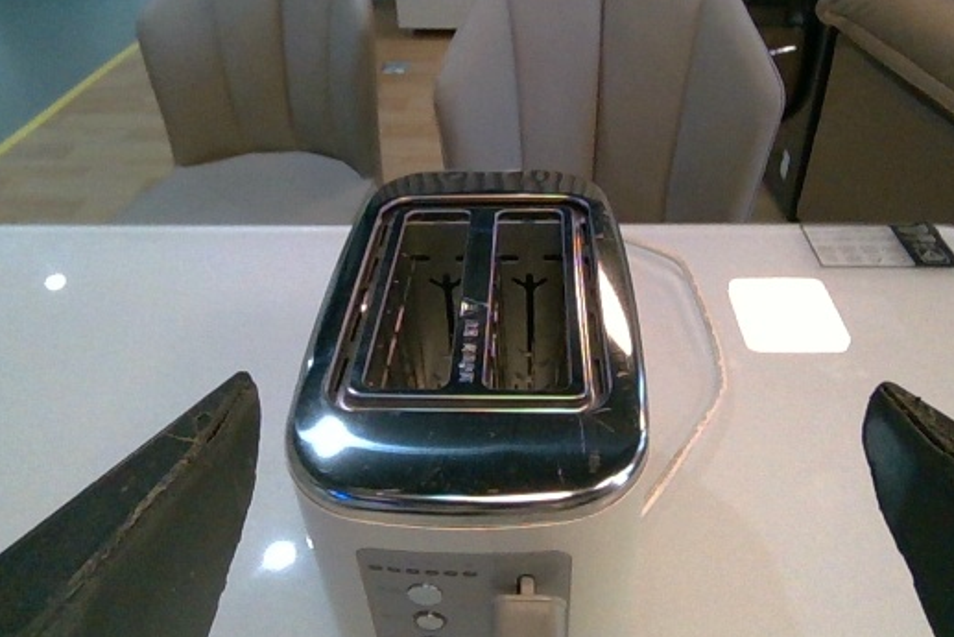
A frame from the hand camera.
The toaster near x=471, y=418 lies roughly 8.0 in from the fingertips.
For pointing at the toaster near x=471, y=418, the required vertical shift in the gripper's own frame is down.
